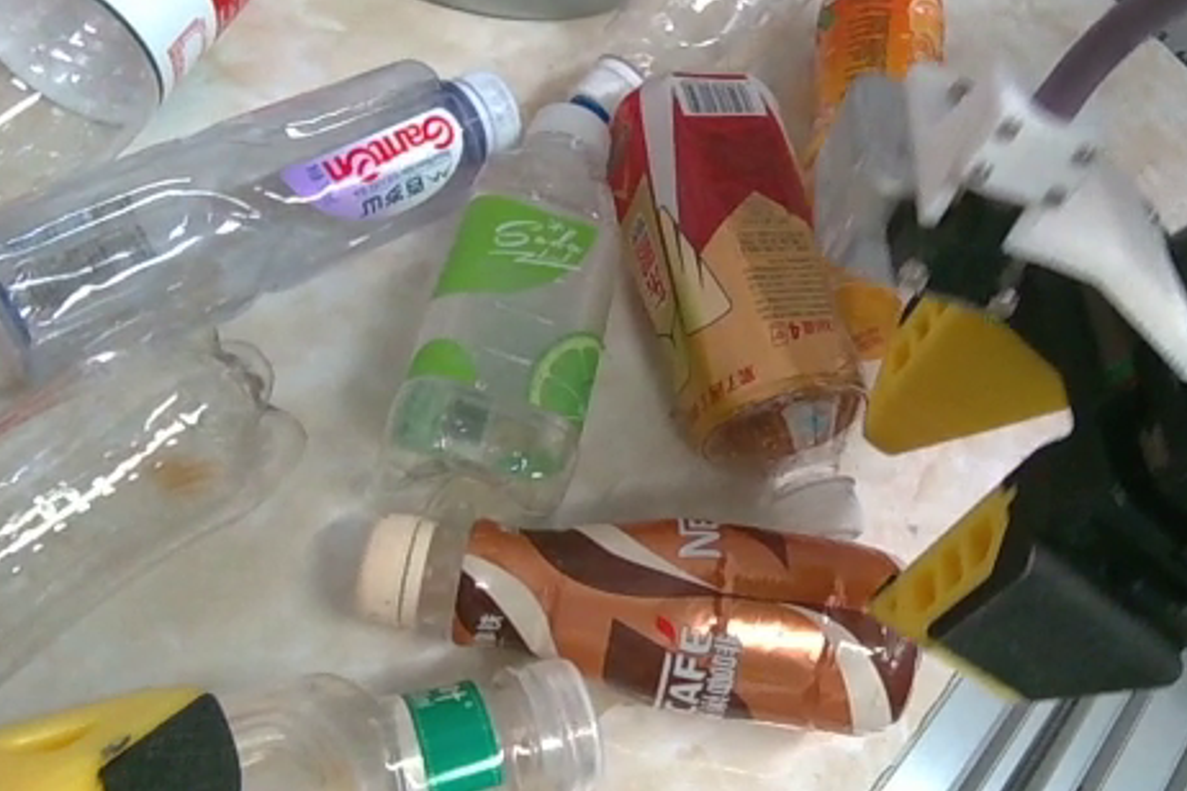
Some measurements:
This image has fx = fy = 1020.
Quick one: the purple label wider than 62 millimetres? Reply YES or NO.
NO
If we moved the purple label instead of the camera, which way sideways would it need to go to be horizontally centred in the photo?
right
